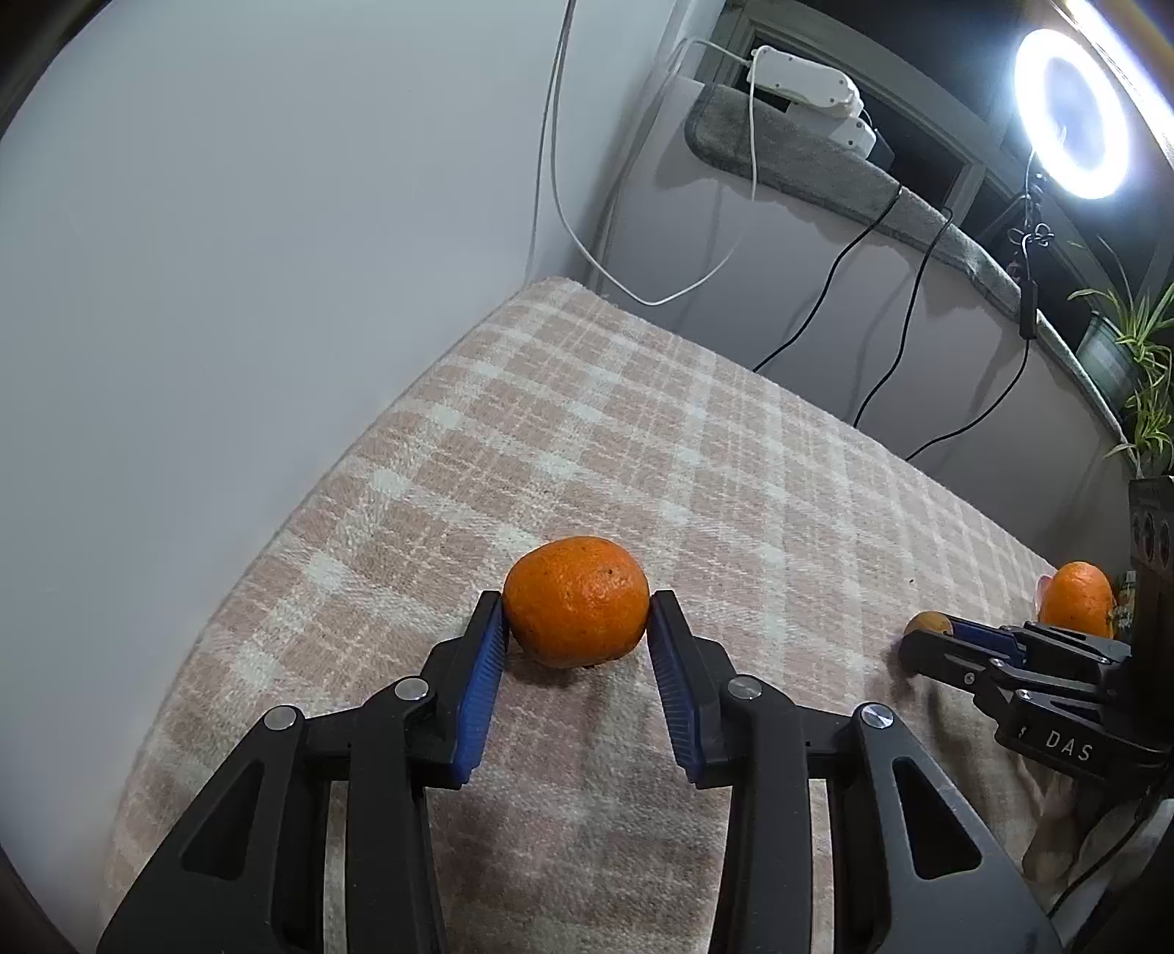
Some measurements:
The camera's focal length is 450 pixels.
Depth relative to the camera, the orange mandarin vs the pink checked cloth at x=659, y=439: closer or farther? closer
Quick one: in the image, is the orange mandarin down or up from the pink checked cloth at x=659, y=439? down
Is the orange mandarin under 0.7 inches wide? no
